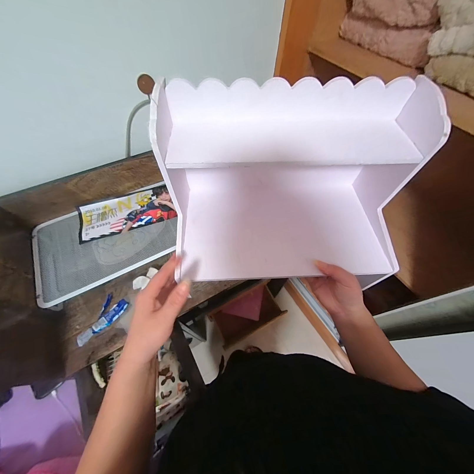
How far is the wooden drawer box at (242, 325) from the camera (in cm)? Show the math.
Opposite edges: (220, 331), (274, 296)
Real size ≈ 36.3 cm
Apparent size = sqrt((274 - 220)^2 + (331 - 296)^2) = 64 px
Focal length ≈ 200 px
Distance from the camera = focal length * real size / apparent size = 200 * 36.3 / 64 = 113.4 cm
